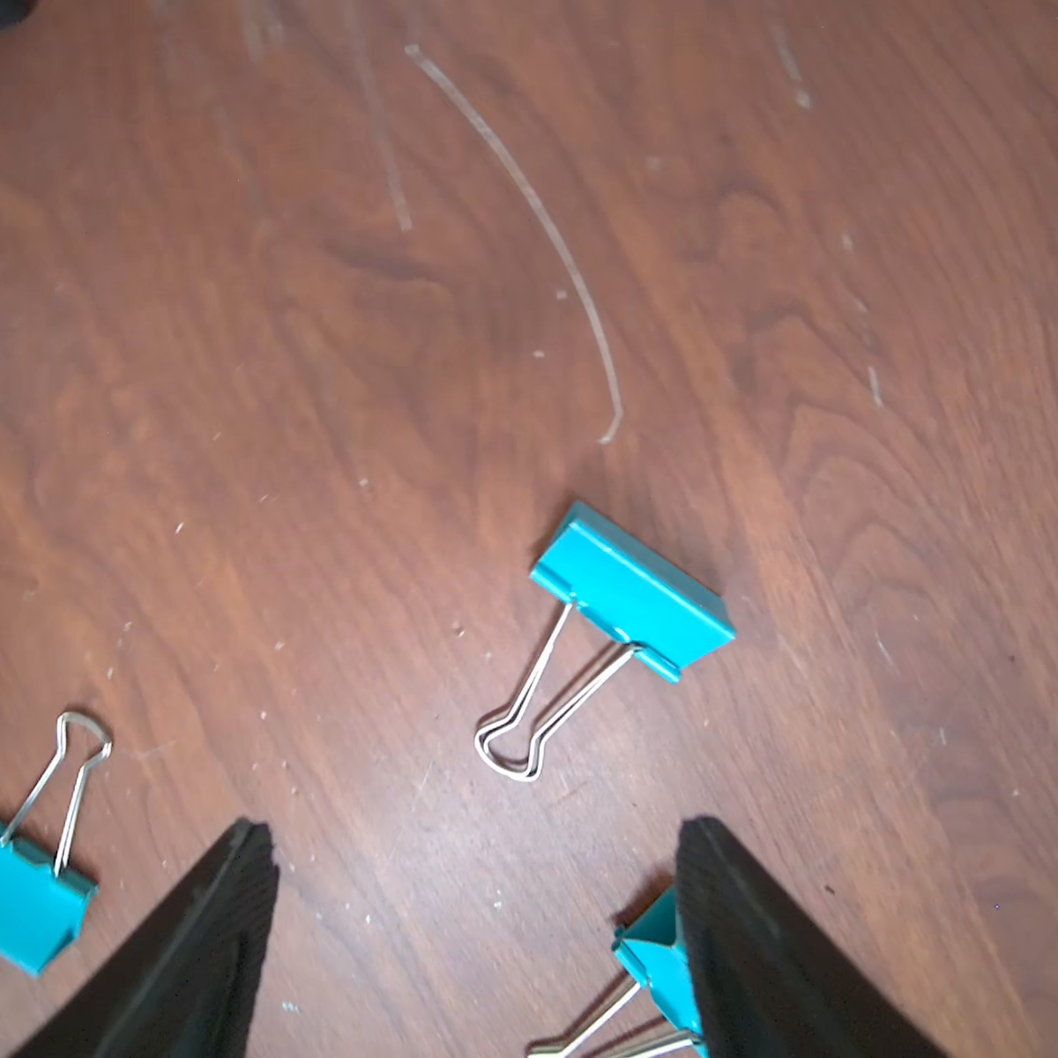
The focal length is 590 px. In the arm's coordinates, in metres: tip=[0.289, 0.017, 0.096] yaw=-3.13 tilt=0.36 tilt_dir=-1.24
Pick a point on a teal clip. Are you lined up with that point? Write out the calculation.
Teal clip: pixel (632, 597)
Where the gripper would land: (517, 659)
Offset right in the picture: about 0.031 m
Offset up in the picture: about 0.023 m
Picture right, in the arm's axes = (cos(yaw), sin(yaw)) = (cos(-3.13), sin(-3.13)) = (-1.000, -0.012)
Picture up, in the arm's axes = (-sin(yaw), cos(yaw)) = (0.012, -1.000)
Move = offset right * picture right + offset up * picture up = 0.031 * (-1.000, -0.012) + 0.023 * (0.012, -1.000) = (-0.031, -0.023) m
Target = tip + move = (0.289, 0.017) + (-0.031, -0.023) = (0.258, -0.006) m
Length of the move = sqrt((-0.031)^2 + (-0.023)^2) = 0.039 m
Lined up (within 0.02 m)? 0.039 >= 0.02, so no
